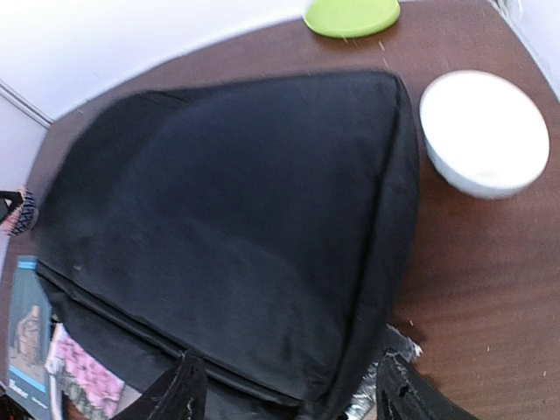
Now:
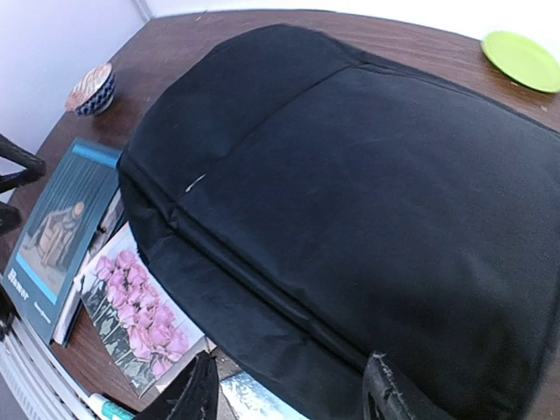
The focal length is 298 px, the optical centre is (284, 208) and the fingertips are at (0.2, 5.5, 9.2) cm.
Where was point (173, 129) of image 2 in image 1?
[57, 227]
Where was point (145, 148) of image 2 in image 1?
[46, 249]
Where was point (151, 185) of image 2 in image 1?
[55, 275]
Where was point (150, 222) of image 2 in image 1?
[62, 302]
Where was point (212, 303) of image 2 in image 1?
[104, 346]
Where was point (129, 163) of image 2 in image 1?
[39, 264]
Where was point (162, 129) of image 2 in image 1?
[51, 230]
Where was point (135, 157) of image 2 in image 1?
[41, 258]
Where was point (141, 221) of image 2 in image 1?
[58, 304]
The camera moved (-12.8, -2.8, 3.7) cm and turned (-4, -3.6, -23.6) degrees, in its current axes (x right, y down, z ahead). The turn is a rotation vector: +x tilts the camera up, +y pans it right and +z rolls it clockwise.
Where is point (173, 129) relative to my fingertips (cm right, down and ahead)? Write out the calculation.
Same point in image 1: (57, 227)
Lens distortion: too large to triangulate
Depth: about 25.2 cm
Right of the camera: about -10.1 cm
Down from the camera: about -7.2 cm
From the fingertips = (right, down, depth) - fingertips = (-10.1, -7.2, 25.2) - (0.2, 5.5, 9.2) = (-10.3, -12.7, 16.0) cm
Would the fingertips close on that exact spot? no
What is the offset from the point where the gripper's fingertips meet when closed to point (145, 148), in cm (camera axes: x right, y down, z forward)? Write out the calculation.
Same point in image 1: (46, 249)
Lens distortion: too large to triangulate
Depth: about 24.8 cm
Right of the camera: about -12.7 cm
Down from the camera: about -5.5 cm
From the fingertips = (right, down, depth) - fingertips = (-12.7, -5.5, 24.8) - (0.2, 5.5, 9.2) = (-12.9, -11.0, 15.6) cm
Would the fingertips close on that exact spot? no
